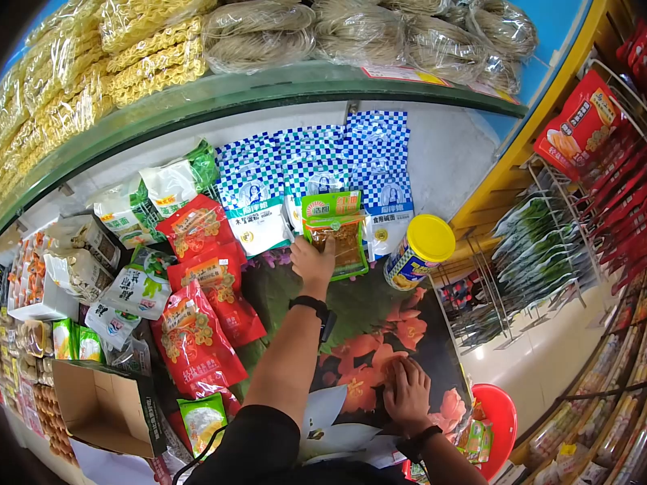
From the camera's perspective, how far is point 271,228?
586 mm

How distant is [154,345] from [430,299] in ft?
2.307

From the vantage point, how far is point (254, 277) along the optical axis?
0.591 m

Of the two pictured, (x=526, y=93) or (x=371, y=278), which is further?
(x=371, y=278)

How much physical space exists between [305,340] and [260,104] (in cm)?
34.7

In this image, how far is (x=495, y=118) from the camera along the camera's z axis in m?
0.292

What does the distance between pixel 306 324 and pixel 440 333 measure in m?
0.353

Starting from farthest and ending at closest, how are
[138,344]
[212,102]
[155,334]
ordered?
[155,334] > [138,344] > [212,102]

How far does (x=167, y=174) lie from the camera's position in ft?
1.554

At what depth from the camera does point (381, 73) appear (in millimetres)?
185

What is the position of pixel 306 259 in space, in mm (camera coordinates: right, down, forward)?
(-36, 37, 535)

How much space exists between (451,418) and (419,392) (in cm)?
14.4

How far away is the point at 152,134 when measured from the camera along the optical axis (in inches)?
6.40

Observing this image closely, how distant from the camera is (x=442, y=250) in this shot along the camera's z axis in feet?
1.429

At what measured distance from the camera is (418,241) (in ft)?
1.433

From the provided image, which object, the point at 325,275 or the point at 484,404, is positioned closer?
the point at 325,275

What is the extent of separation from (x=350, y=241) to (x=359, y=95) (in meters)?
0.436

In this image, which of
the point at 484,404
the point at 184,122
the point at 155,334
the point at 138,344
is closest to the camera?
the point at 184,122

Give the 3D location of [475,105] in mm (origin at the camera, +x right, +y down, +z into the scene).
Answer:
(182, -169, 227)

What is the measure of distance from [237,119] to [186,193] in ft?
0.686

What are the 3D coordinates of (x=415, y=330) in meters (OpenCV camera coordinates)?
(0.219, 0.212, 0.544)

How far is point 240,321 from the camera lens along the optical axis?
505 millimetres
